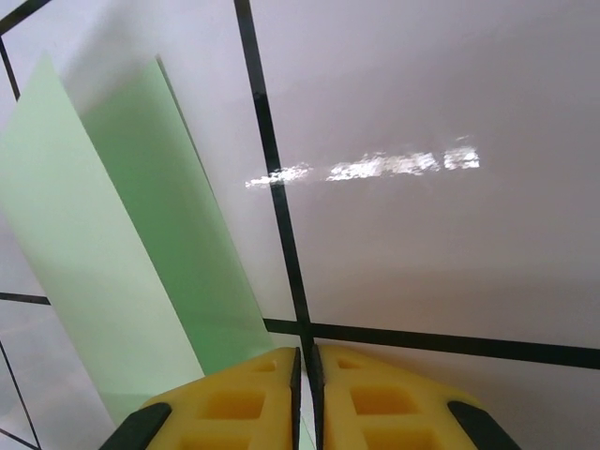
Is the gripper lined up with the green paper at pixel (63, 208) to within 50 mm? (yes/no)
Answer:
no
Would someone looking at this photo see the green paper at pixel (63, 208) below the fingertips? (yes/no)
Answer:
No.
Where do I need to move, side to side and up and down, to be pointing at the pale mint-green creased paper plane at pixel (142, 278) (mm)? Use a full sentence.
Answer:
To aim the arm at the pale mint-green creased paper plane at pixel (142, 278), jog it 54 mm to the left and 4 mm up.
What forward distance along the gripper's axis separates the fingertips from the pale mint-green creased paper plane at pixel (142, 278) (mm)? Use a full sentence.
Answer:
Only counting the approach direction, the pale mint-green creased paper plane at pixel (142, 278) is forward of the fingertip plane by 33 mm.
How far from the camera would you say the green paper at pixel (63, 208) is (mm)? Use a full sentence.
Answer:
By my estimate, the green paper at pixel (63, 208) is 133 mm from the camera.
